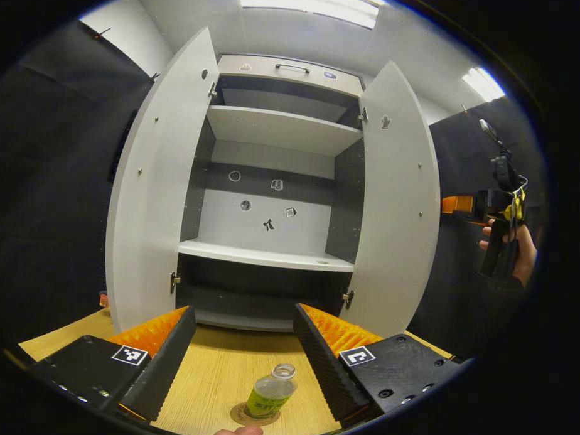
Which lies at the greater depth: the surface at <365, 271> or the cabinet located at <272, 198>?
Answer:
cabinet located at <272, 198>
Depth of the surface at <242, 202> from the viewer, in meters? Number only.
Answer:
0.686
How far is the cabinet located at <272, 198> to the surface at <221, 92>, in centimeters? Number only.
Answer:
47.6
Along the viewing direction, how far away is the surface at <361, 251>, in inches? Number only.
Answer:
18.8
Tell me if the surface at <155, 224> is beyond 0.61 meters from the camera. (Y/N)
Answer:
N
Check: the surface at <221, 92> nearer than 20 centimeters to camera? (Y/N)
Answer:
N
